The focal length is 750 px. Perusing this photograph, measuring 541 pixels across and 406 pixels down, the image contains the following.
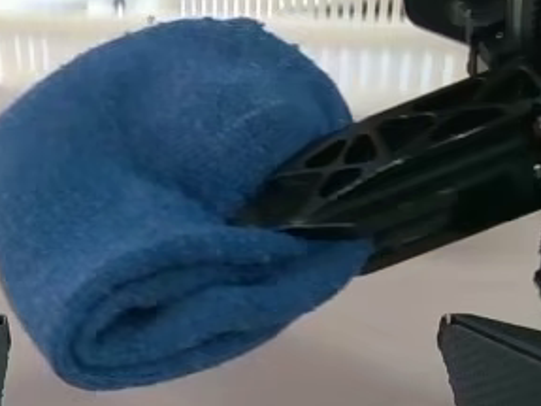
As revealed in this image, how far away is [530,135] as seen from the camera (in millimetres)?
168

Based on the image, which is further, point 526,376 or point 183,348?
point 183,348

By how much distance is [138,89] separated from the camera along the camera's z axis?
0.181 metres

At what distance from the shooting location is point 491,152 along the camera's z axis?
0.167 m

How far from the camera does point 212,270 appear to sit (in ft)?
0.515

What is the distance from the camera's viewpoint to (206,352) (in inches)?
6.36

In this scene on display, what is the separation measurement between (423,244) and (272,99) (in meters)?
0.049

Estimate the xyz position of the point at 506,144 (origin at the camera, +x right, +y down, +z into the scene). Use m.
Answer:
(0.049, -0.012, 0.167)

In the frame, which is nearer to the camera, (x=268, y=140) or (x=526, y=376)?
(x=526, y=376)

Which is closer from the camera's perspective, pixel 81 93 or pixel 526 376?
pixel 526 376

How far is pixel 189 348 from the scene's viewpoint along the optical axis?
158 millimetres

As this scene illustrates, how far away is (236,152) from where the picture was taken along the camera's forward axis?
0.173 m

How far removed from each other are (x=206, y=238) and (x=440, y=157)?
5.3 cm

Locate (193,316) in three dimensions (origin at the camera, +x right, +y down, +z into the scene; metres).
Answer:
(-0.016, 0.024, 0.154)

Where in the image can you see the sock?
(157, 187)

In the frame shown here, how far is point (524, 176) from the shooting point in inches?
6.82

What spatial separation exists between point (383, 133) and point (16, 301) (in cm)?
9.1

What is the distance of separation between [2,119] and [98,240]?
0.053 m
